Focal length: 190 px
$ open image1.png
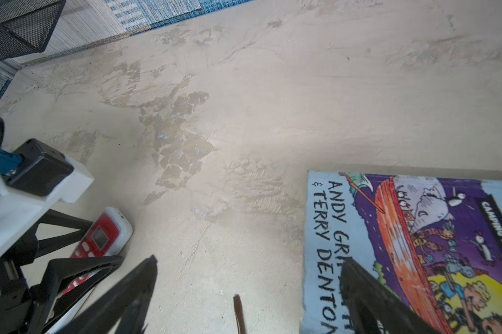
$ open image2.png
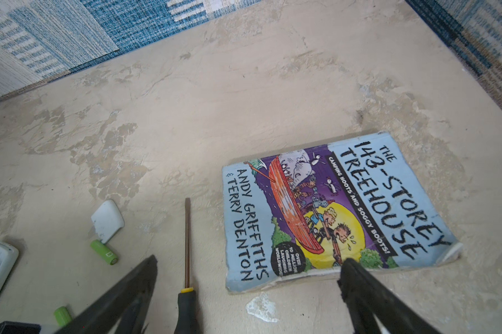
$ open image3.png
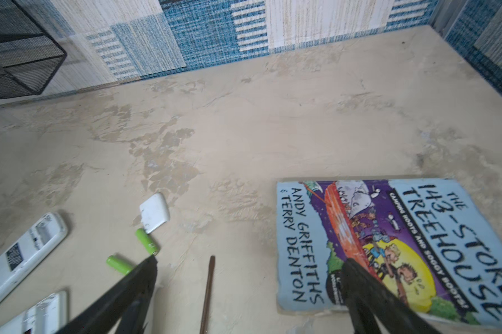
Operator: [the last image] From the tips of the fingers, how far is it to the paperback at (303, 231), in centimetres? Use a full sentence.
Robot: The gap between the jaw tips and the paperback at (303, 231) is about 12.3 cm.
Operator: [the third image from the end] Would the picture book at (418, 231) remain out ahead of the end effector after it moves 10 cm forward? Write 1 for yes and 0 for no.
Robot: 0
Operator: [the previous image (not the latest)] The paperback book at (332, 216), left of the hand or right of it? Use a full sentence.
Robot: To line up with the paperback book at (332, 216), the gripper must shift right.
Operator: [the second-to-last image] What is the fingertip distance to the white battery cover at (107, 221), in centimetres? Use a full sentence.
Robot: The Euclidean distance from the gripper fingertips to the white battery cover at (107, 221) is 25.6 cm.
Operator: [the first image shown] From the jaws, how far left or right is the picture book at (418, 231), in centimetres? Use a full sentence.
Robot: The left/right displacement of the picture book at (418, 231) relative to the tool tip is 13.0 cm right.
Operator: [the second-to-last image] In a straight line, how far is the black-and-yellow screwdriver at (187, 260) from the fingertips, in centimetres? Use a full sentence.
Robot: The black-and-yellow screwdriver at (187, 260) is located 15.5 cm from the end effector's fingertips.
